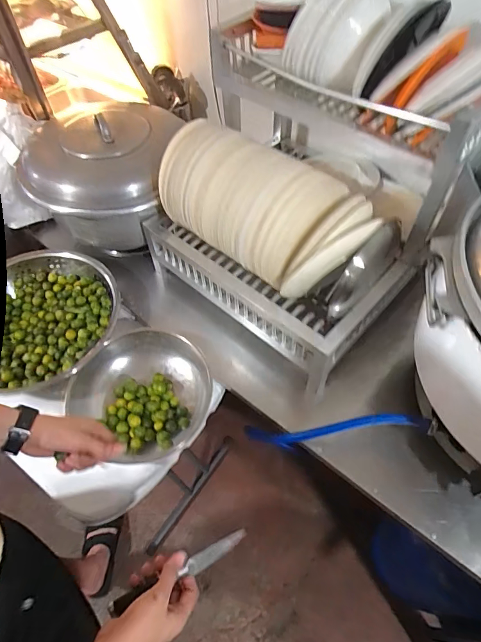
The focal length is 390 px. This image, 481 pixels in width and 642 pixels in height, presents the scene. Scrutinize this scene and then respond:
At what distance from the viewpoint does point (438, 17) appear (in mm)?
619

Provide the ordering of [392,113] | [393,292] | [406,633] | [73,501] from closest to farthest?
[392,113] → [73,501] → [393,292] → [406,633]

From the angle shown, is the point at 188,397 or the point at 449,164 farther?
the point at 188,397

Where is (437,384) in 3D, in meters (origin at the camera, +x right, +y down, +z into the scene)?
(0.306, 0.099, 0.613)

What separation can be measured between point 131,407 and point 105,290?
1.024 feet

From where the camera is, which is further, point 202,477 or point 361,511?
point 202,477

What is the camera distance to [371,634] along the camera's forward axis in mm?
1139

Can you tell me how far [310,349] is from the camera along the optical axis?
715mm

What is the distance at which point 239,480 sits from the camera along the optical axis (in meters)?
1.383

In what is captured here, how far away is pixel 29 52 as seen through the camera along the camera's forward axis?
100.5 centimetres

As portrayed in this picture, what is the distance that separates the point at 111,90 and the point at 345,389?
1439 mm

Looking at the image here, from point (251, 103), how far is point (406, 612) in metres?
1.411

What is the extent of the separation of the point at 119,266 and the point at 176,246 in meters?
0.263

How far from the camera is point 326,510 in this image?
4.239 feet

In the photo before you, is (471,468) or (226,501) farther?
(226,501)

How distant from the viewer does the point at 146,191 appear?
0.884 meters

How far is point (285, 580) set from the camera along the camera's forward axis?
1250 mm

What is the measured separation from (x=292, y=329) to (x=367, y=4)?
544 mm

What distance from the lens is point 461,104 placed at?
1.879 feet

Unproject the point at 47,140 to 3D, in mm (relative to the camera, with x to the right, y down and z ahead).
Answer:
(-494, -460, 1006)

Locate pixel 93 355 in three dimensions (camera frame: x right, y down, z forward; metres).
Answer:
(-0.315, 0.075, 0.846)

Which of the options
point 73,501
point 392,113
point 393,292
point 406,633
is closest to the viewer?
point 392,113

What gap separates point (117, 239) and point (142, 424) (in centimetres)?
44.5
